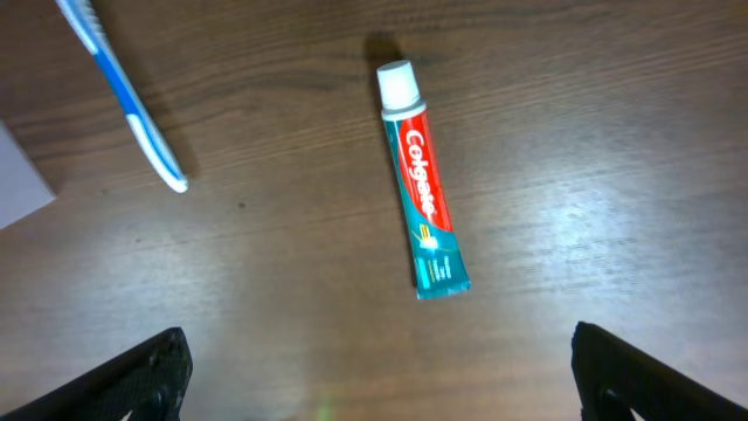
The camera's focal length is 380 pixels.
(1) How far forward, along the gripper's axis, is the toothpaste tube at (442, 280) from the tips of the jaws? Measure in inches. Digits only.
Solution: 4.8
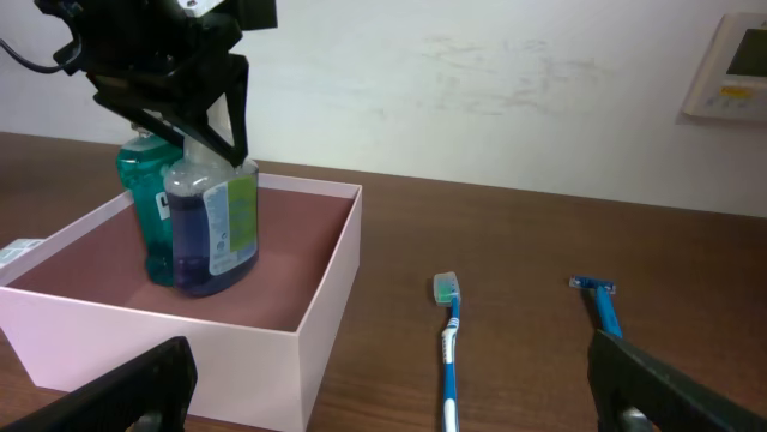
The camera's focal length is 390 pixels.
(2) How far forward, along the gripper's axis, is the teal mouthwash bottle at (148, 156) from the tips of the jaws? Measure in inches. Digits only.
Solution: 8.7
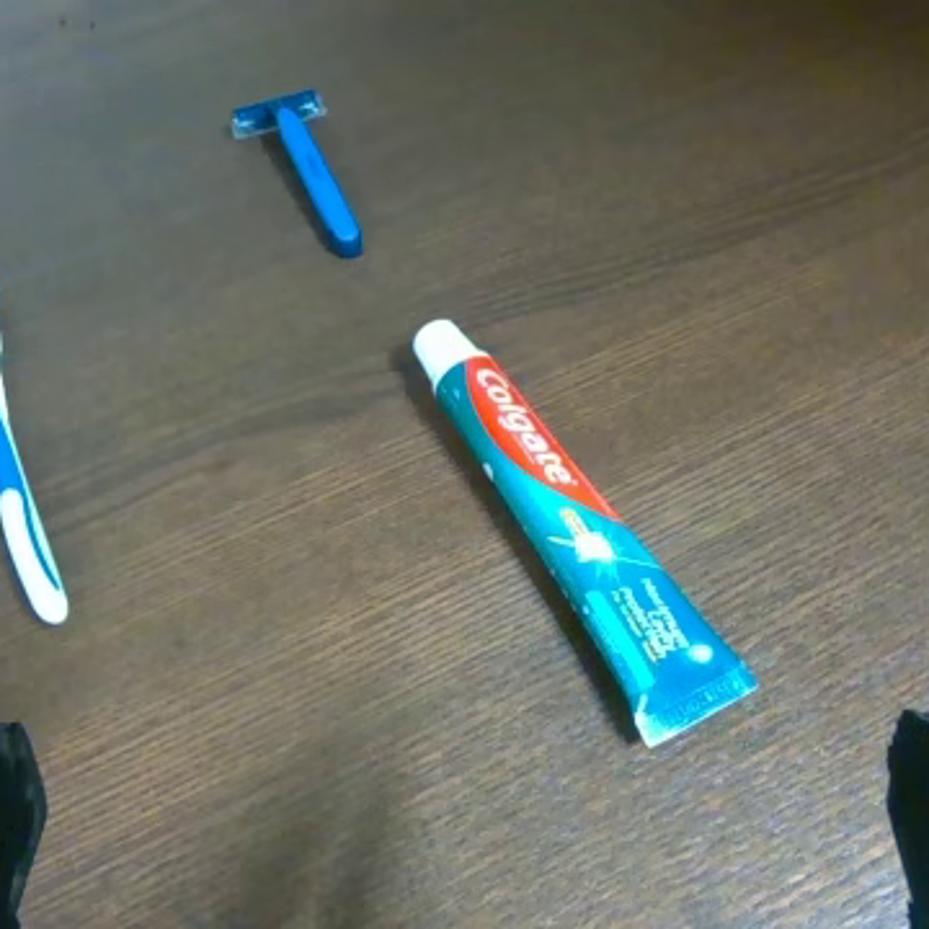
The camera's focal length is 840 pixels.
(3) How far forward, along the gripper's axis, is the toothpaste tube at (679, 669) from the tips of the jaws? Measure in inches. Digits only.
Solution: 3.8
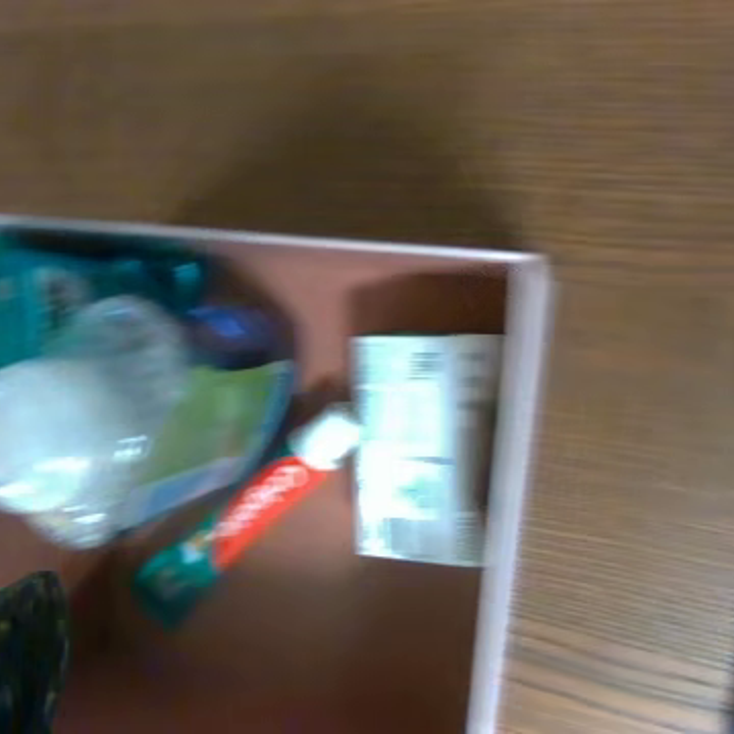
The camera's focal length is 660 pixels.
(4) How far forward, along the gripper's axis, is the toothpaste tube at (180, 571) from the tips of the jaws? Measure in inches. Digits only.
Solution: 6.2
